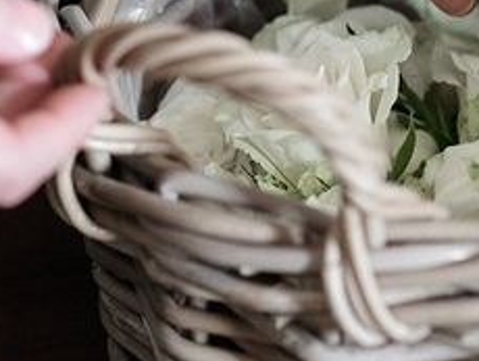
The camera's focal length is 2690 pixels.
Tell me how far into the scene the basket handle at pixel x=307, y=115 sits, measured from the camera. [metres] That's 0.739 metres.
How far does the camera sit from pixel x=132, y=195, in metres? Maybe 0.789 metres.
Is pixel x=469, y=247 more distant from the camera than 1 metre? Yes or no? No
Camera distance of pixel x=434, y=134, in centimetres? Looks like 94.0 centimetres.
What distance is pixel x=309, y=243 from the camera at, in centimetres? Looks like 77.3 centimetres.
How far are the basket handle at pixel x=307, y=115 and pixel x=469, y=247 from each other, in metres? Straight line: 0.064 metres.
